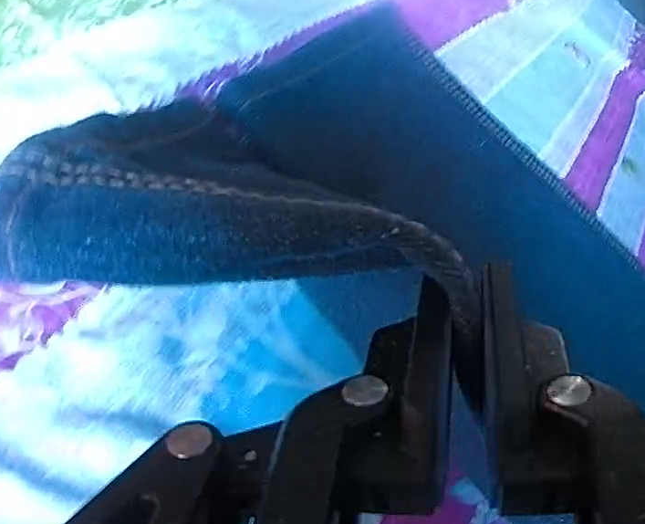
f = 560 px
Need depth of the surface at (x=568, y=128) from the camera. Roughly 43.1 centimeters
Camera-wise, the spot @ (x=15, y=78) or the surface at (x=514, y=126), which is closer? The spot @ (x=15, y=78)
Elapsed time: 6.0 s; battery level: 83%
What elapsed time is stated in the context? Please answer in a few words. 6.0 s
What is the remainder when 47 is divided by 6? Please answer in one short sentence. The remainder is 5.
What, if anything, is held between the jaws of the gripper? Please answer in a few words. Dark blue stitched fabric
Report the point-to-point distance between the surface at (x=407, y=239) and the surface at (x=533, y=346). Roughly 3.6 centimeters
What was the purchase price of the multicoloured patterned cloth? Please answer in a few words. Cannot tell from the photo
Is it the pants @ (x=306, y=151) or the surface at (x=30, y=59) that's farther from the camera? The pants @ (x=306, y=151)
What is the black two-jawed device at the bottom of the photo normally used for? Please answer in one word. Gripping
